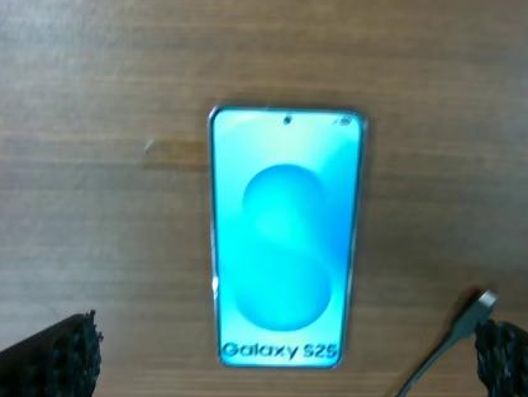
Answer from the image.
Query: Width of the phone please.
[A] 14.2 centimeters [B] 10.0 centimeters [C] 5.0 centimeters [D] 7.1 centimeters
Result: D
